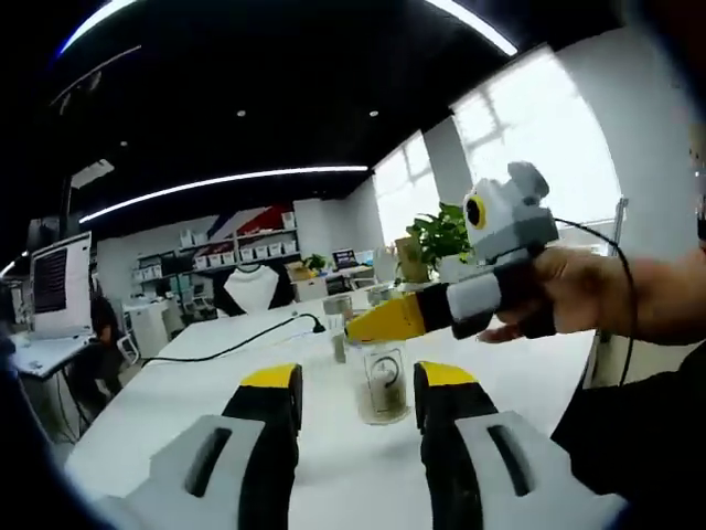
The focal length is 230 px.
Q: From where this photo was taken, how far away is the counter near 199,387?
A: 0.31 m
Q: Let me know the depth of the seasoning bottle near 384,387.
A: 0.14 m
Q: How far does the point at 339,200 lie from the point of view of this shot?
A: 5.63 m
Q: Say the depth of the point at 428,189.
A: 3.17 m
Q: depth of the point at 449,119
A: 2.40 m
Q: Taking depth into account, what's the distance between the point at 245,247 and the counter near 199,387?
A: 4.86 m
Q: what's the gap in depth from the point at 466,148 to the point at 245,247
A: 2.26 m
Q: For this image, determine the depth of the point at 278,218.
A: 5.03 m
